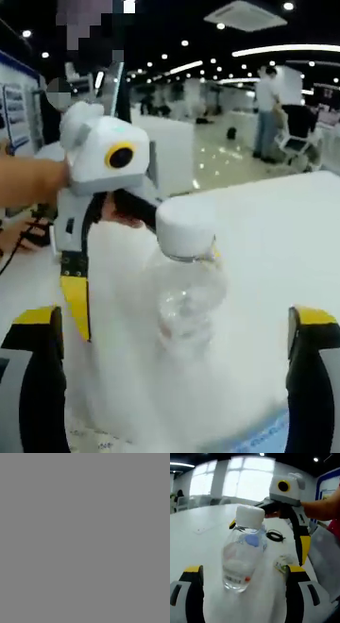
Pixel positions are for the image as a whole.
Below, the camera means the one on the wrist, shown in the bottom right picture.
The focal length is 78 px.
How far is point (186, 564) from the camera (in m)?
0.167
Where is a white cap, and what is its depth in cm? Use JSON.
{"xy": [250, 514], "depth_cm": 6.9}
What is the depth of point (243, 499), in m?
2.556
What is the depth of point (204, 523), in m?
0.456
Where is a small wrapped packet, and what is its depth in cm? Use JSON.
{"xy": [282, 564], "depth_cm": 18.9}
